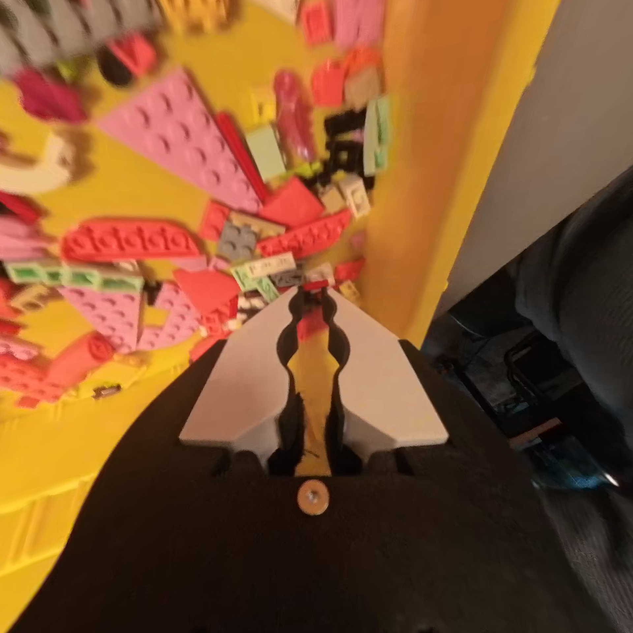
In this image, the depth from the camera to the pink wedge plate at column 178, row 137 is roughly 8.8 centimeters.
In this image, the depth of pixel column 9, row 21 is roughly 6.2 centimeters.
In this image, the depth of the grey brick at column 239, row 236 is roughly 12.0 centimeters.
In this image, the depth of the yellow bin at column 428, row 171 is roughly 9.5 centimeters.
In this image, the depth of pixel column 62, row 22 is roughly 6.3 centimeters.
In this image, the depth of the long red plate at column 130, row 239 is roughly 10.6 centimeters.
